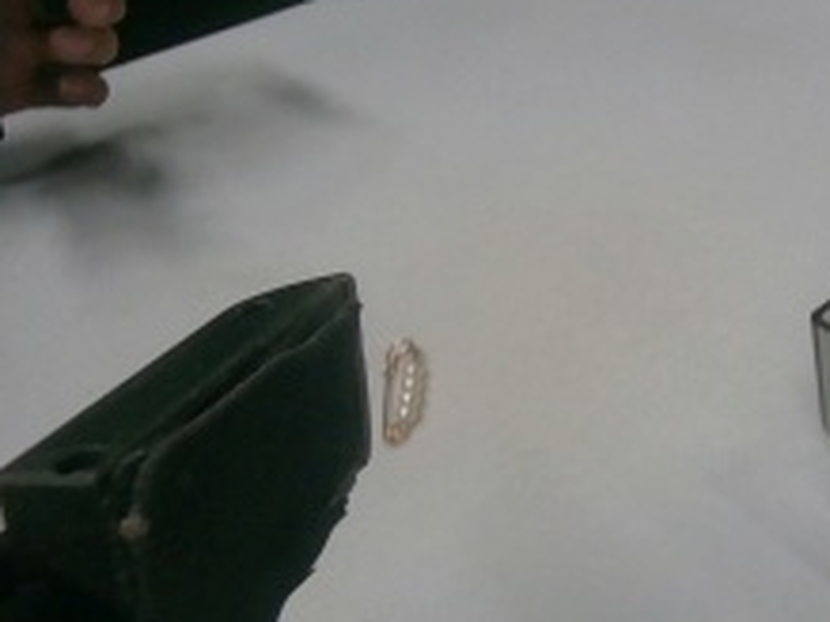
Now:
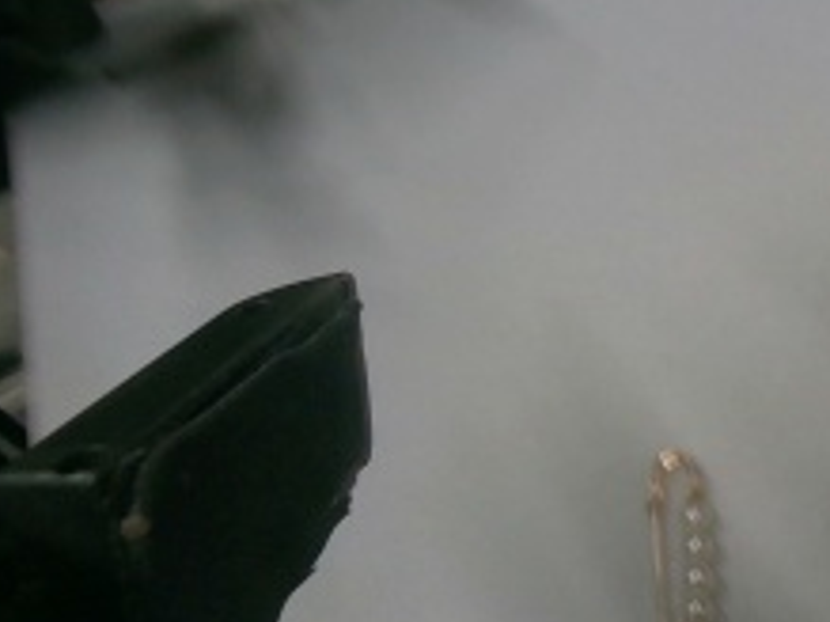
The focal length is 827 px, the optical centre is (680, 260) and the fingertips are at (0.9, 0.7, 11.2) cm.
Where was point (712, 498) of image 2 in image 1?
[427, 363]
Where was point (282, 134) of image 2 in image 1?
[163, 195]
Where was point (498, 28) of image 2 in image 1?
[330, 124]
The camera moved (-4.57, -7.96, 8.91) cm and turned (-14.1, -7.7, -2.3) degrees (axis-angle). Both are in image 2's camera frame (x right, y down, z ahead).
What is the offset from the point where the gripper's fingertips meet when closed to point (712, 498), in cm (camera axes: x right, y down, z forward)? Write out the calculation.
In image 1: (427, 363)
Lens distortion: small
With the camera's turn undone = (427, 363) rotated by (14.1, 7.7, 2.3) degrees = (545, 150)
Parallax in y = 150 − 498 = -348 px
Pixels from centre = 150 − 260 = -110 px
Depth = (focal length × move down − pixels from centre × move ahead) / parallax = (827 × (-7.96) − (-110) × 8.91) / (-348) = (-6582.92 − (-980.1)) / (-348) = -5602.82 / (-348) = 16.1 cm
Right of the camera = (x − centre x) × depth / focal length = (712 − 680) × 16.1 / 827 = 0.6 cm
Down from the camera = (y − centre y) × depth / focal length = (498 − 260) × 16.1 / 827 = 4.6 cm
From the fingertips = (right, down, depth) − fingertips = (0.6, 4.6, 16.1) − (0.9, 0.7, 11.2) = (-0.3, 3.9, 4.9) cm
If I closed now, would that point be between the fingertips? no
